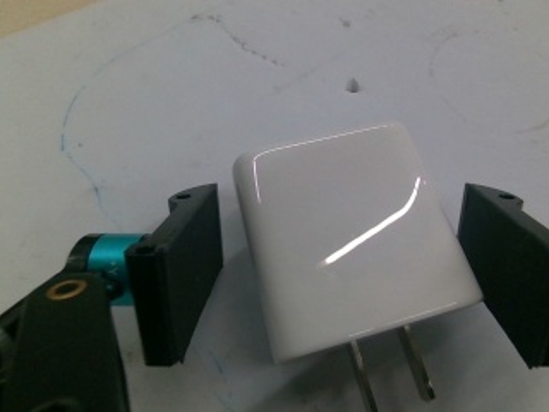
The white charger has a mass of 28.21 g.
1. 2 inches — is the glossy white charger plug seen at (352, 246) closer than that to the camera? Answer in JSON.
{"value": false}
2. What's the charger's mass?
28.21 g
3. Would you say the spot at (417, 296) is behind the spot at (103, 81), depth-wise, from the camera's view? Answer in JSON.
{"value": false}
4. Measure the glossy white charger plug seen at (352, 246) to the spot at (314, 217), straight line. Use inches. Answer in JSON.
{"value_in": 0.4}
5. Measure how far the spot at (397, 280) and the spot at (294, 242) are from each other. Use inches. Answer in JSON.
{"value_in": 0.9}
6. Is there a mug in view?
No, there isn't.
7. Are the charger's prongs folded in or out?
The prongs are sticking out.
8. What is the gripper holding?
Nothing firmly gripped, it seems
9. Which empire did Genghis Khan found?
The Mongol Empire
